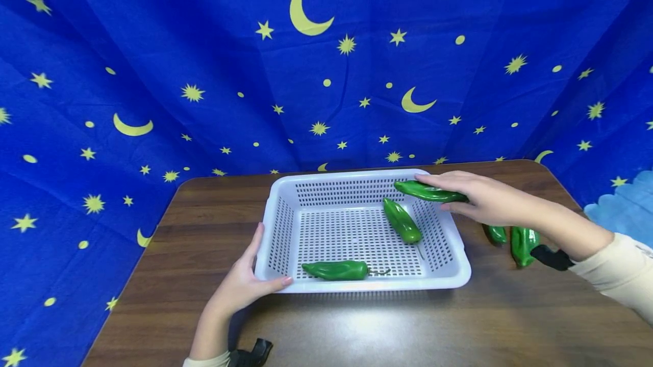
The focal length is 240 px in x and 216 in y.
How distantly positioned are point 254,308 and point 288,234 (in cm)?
16.6

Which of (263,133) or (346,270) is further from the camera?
(263,133)

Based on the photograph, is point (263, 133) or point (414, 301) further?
point (263, 133)

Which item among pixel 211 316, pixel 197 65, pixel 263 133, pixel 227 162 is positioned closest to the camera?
pixel 211 316

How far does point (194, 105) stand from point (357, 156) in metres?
0.394

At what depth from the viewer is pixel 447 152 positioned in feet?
2.045

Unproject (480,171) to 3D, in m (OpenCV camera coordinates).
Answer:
(0.399, -0.036, 0.632)

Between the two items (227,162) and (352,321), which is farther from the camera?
(227,162)

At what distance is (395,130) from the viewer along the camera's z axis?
585mm

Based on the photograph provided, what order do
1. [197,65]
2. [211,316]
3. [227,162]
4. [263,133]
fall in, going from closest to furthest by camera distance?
[211,316] < [197,65] < [263,133] < [227,162]

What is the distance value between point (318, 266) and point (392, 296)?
0.154 meters

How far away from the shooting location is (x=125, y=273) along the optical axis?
519 mm

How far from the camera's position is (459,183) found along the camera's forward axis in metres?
0.353

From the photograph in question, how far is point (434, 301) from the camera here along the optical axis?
1.442 ft

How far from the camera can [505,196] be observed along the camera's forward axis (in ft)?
1.040

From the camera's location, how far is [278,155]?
63.4 centimetres

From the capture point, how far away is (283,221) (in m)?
0.518

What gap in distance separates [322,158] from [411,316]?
431 mm

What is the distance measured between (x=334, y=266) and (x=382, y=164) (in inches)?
13.74

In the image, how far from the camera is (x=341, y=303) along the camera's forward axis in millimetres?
457

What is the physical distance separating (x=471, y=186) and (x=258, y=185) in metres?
0.528

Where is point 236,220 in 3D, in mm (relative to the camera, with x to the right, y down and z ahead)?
(-228, 102, 601)

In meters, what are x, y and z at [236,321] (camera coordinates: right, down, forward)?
(-0.168, 0.283, 0.444)
